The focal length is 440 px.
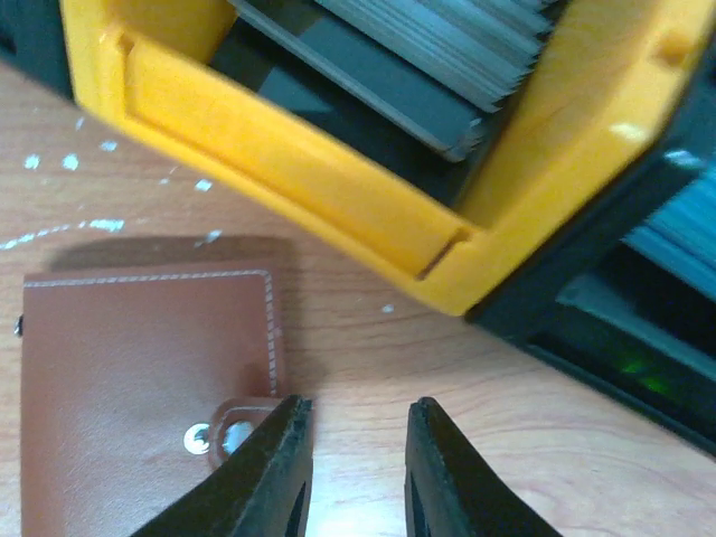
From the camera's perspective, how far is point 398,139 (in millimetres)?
143

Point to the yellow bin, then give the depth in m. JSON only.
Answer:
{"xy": [336, 190], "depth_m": 0.110}

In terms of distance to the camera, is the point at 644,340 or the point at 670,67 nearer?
the point at 670,67

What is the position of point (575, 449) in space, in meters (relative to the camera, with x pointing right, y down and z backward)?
(0.077, 0.064, -0.152)

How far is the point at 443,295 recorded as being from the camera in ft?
0.379

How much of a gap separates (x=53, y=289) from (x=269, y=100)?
92 millimetres

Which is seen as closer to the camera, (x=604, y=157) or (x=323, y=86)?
(x=604, y=157)

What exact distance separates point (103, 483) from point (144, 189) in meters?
0.093

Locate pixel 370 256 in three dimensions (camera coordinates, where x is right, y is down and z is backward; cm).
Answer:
(0.4, -0.3, -11.7)

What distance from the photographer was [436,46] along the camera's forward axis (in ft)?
0.442

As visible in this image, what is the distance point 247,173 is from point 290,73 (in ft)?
0.160

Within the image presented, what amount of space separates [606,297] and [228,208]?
0.117 m

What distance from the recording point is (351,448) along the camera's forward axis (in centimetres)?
14.8

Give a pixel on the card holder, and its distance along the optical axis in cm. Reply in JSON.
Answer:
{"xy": [134, 357], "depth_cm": 13.6}

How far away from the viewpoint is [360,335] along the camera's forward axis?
0.150 metres

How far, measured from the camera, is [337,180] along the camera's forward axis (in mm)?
108

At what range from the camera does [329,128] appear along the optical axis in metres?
0.142

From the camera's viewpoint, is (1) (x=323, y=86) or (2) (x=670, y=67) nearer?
(2) (x=670, y=67)

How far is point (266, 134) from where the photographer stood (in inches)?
4.20
